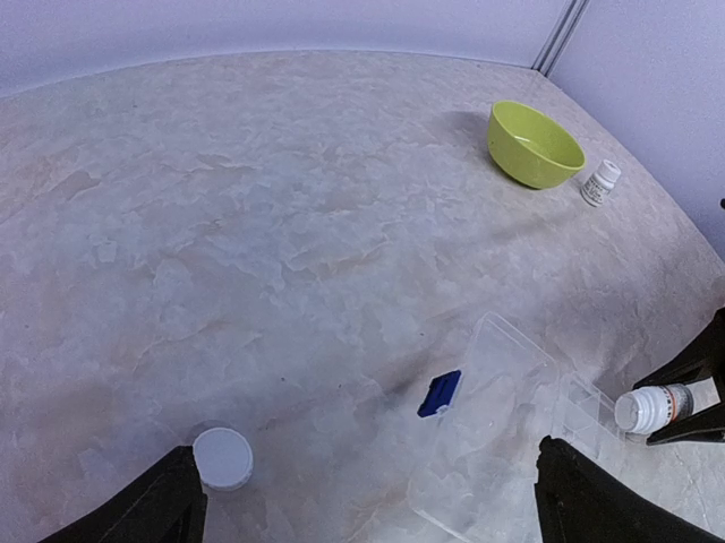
<question>Looking from the bottom of the picture upward, is the small white bottle at (597,187) seen earlier than the round white cap at (222,451)?</question>
<answer>no</answer>
<question>Pushing the small white bottle at (597,187) from its right side in the image, would it travel toward the edge or the middle of the photo?</question>
<answer>the middle</answer>
<question>If a card slides sideways across the lens and the small white bottle at (597,187) is still visible after the round white cap at (222,451) is hidden, which side did the card come from, left or right?</question>
<answer>left</answer>
<question>If the gripper pushed the round white cap at (222,451) sideways away from itself, which way would the round white cap at (222,451) slide, right or left, from the camera's view?</question>
<answer>left</answer>
<question>First claim: the round white cap at (222,451) is closer to the camera than the small white bottle at (597,187). Second claim: the small white bottle at (597,187) is closer to the camera than the round white cap at (222,451). Which should be rejected, the second claim or the first claim?</question>
<answer>the second claim</answer>
